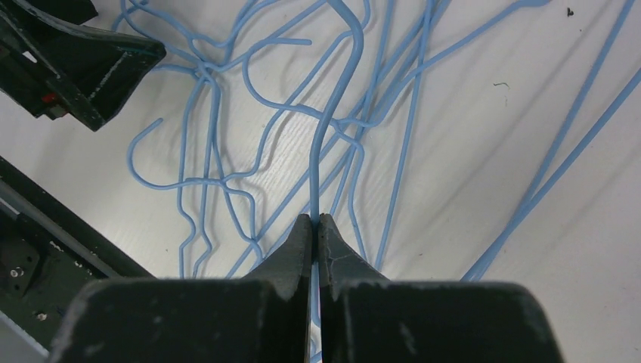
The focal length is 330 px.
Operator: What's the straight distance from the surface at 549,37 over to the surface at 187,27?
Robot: approximately 0.274 m
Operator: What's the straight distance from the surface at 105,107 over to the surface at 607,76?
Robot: approximately 0.343 m
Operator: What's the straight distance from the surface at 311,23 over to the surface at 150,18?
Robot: approximately 0.144 m
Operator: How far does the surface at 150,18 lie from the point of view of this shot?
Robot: approximately 0.279 m
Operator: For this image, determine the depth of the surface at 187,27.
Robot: approximately 0.273 m
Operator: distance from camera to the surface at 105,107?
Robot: approximately 0.230 m
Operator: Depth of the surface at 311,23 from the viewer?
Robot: approximately 0.251 m
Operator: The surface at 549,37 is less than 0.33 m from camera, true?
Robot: yes
